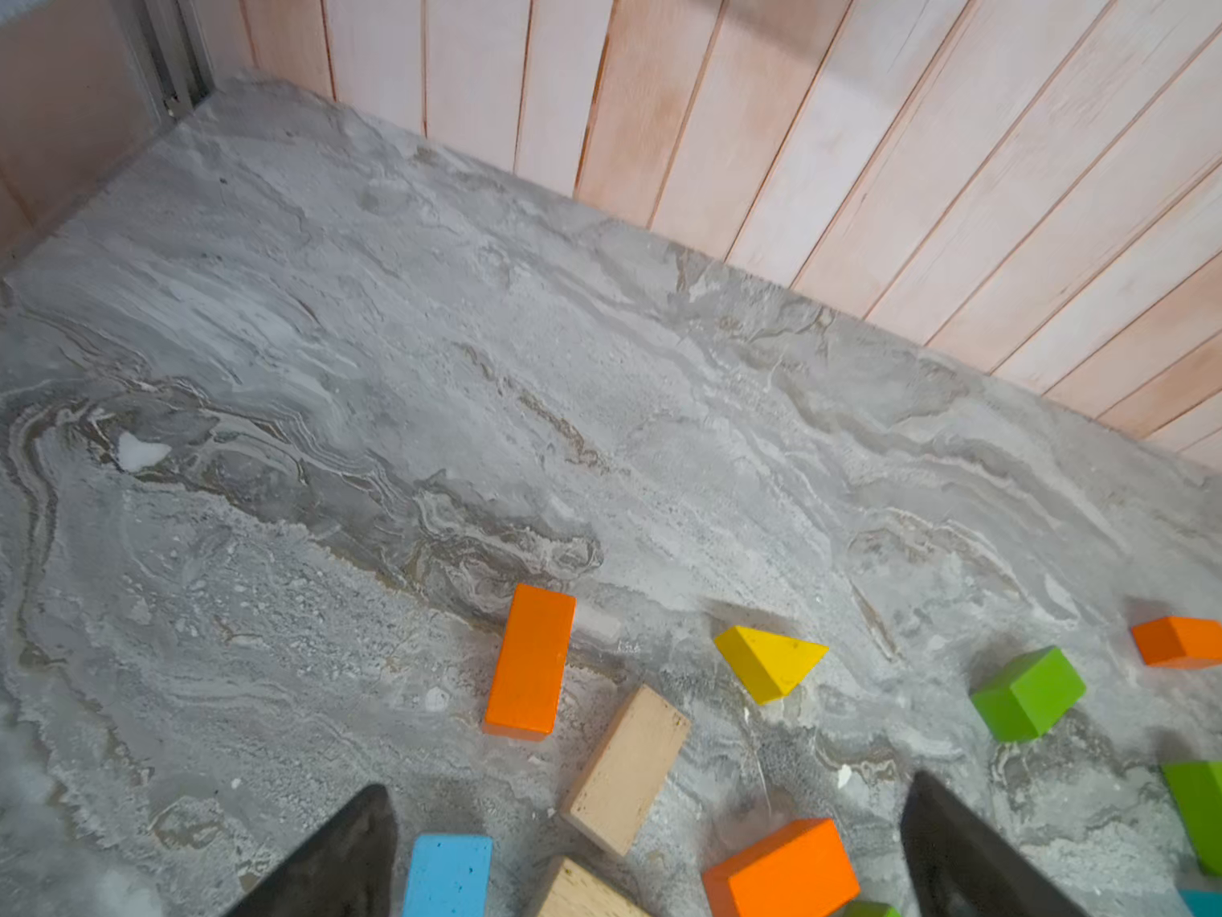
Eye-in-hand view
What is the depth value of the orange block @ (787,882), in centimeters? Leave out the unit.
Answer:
23.0
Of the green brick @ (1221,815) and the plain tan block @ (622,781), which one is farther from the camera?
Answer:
green brick
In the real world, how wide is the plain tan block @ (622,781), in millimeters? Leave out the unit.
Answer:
32
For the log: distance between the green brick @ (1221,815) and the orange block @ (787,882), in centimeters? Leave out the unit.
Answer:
30.2
